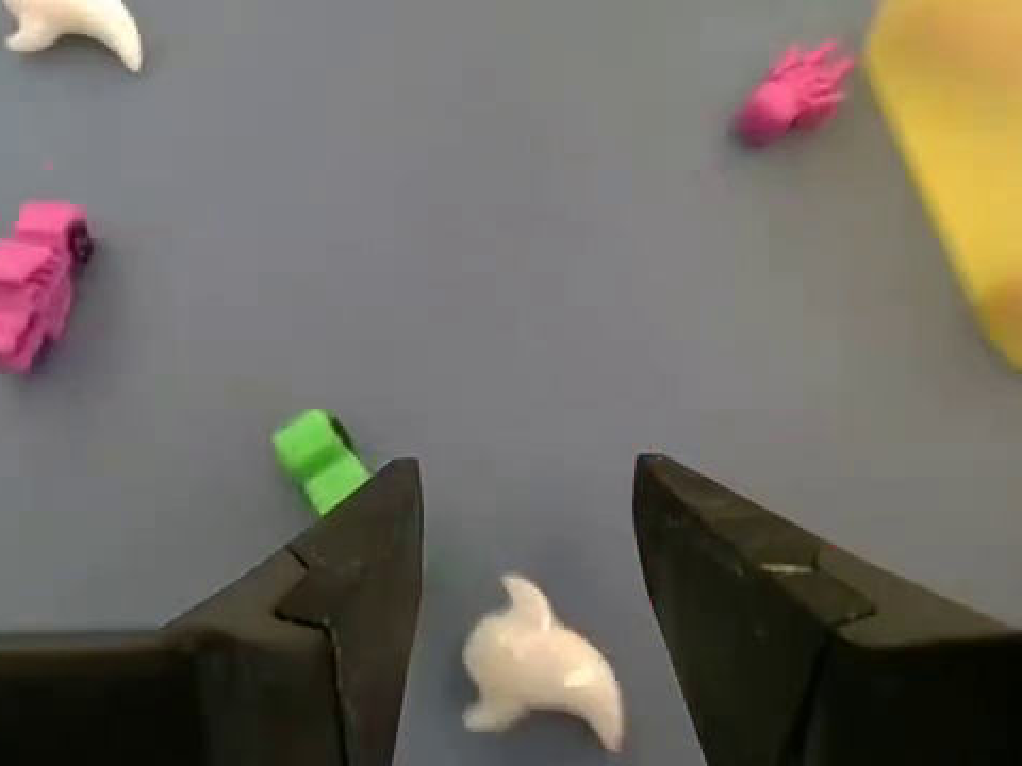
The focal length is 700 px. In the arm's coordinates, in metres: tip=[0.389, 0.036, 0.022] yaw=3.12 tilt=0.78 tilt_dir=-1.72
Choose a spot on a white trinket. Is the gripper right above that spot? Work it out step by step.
White trinket: pixel (541, 669)
Going straight down, the gripper lands at: (501, 532)
Gap right in the picture ≈ 0.005 m
Gap up in the picture ≈ -0.024 m
Picture right, in the arm's axes = (cos(yaw), sin(yaw)) = (cos(3.12), sin(3.12)) = (-1.000, 0.022)
Picture up, in the arm's axes = (-sin(yaw), cos(yaw)) = (-0.022, -1.000)
Move = gap right × picture right + gap up × picture up = 0.005 × (-1.000, 0.022) + (-0.024) × (-0.022, -1.000) = (-0.004, 0.024) m
New position = tip + move = (0.389, 0.036) + (-0.004, 0.024) = (0.385, 0.060) m
Distance to move = √((-0.004)² + 0.024²) = 0.024 m
Lined up (within 0.02 m)? 0.024 ≥ 0.02, so no
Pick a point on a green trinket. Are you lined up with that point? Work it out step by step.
Green trinket: pixel (320, 460)
Going straight down, the gripper lands at: (501, 532)
Gap right in the picture ≈ -0.034 m
Gap up in the picture ≈ 0.009 m
Picture right, in the arm's axes = (cos(yaw), sin(yaw)) = (cos(3.12), sin(3.12)) = (-1.000, 0.022)
Picture up, in the arm's axes = (-sin(yaw), cos(yaw)) = (-0.022, -1.000)
Move = gap right × picture right + gap up × picture up = -0.034 × (-1.000, 0.022) + 0.009 × (-0.022, -1.000) = (0.034, -0.010) m
New position = tip + move = (0.389, 0.036) + (0.034, -0.010) = (0.423, 0.026) m
Distance to move = √(0.034² + (-0.010)²) = 0.035 m
Lined up (within 0.02 m)? 0.035 ≥ 0.02, so no
